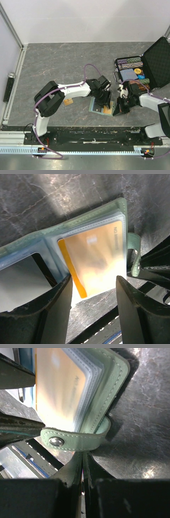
[INFO] measured distance the point at column 144, row 287 to the orange credit card at pixel column 96, row 257 (cm): 15.1
[INFO] camera range to the orange credit card at pixel column 96, row 257 (cm): 14.1
[INFO] camera depth of the point at column 3, row 223 (cm): 10.4
[INFO] viewer distance to the point at column 144, row 287 (cm): 25.2
[INFO] the point at column 4, row 307 vs the point at column 124, row 265 closest: point at column 4, row 307
